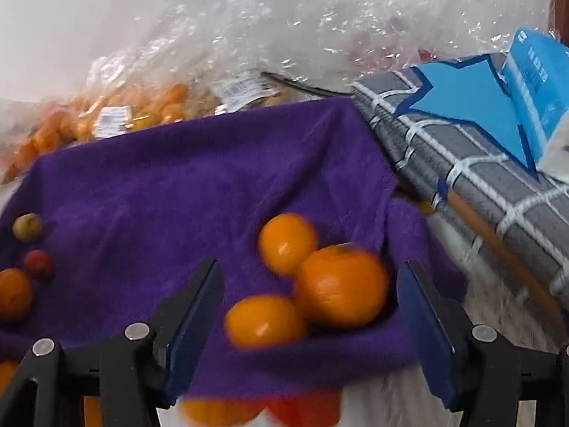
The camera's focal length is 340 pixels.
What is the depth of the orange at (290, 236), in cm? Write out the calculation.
Real span: about 3.3 cm
Edges: (265, 264), (305, 220)
Span in the image = sqrt((305 - 265)^2 + (264 - 220)^2) = 59 px
Depth = focal length * real span / span in the image = 340 * 3.3 / 59 = 19.0 cm
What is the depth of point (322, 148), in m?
0.255
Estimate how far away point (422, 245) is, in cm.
15.8
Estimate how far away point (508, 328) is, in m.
0.147
